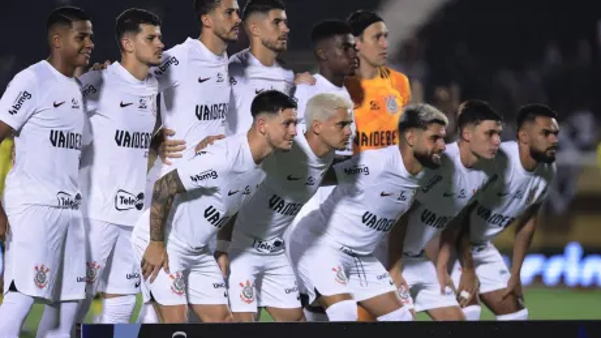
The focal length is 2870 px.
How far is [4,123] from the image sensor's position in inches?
505

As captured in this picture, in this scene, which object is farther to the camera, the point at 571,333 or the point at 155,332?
the point at 571,333

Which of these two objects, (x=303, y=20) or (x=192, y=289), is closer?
(x=192, y=289)

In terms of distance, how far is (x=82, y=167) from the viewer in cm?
1421

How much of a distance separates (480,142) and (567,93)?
86.3 feet

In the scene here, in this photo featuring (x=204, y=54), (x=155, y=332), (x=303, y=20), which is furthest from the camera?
(x=303, y=20)

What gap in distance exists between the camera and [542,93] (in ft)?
138

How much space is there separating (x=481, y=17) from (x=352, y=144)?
1176 inches

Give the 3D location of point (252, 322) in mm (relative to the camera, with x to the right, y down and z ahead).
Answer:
(-220, 702, 13109)

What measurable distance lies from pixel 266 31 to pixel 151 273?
2.15 meters

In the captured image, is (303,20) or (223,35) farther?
(303,20)

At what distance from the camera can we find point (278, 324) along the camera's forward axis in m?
13.2

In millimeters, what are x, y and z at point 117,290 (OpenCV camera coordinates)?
(-908, 603, 14281)

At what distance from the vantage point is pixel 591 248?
3811 centimetres

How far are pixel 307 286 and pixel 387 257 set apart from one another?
106cm

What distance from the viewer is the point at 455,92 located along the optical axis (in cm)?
2068

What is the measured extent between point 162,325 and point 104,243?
1.74 m

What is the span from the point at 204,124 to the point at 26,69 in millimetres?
1942

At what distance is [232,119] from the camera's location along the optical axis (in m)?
15.7

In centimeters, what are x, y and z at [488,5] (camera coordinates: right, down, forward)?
(297, -258, 4557)

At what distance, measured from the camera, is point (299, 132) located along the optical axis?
1455 centimetres

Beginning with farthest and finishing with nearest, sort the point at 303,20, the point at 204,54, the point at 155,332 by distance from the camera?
the point at 303,20
the point at 204,54
the point at 155,332

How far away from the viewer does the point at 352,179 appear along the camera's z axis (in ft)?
51.6
